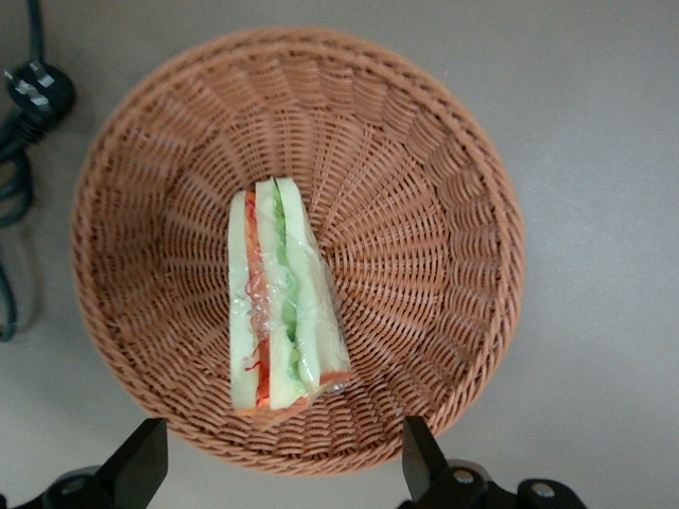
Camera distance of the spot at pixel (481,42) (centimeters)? Somewhere near 28.1 centimeters.
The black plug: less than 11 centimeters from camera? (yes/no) No
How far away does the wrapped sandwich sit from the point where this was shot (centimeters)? The depth is 21.7 centimeters.
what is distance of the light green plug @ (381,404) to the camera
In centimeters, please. I don't see any light green plug in this image.
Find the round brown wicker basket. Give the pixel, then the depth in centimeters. (424,212), 29.0 centimeters
